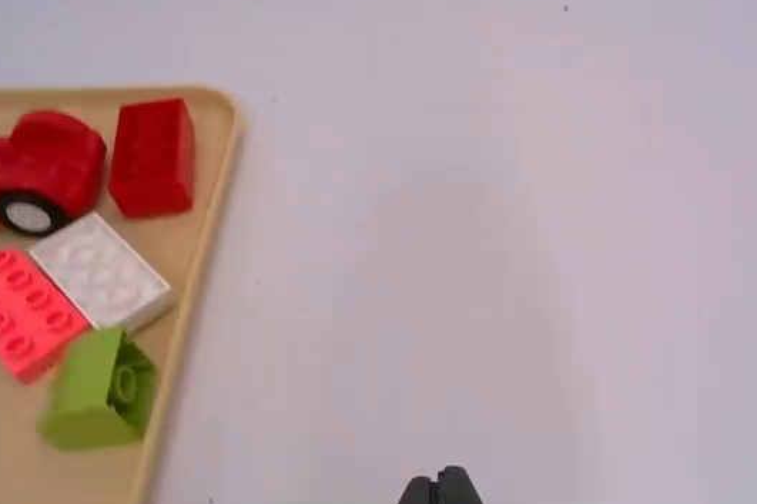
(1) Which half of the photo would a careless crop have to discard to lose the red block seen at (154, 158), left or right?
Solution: left
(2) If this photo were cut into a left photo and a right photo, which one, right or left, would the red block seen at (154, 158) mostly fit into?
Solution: left
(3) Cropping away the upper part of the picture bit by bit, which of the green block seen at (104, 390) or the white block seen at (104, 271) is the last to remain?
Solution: the green block
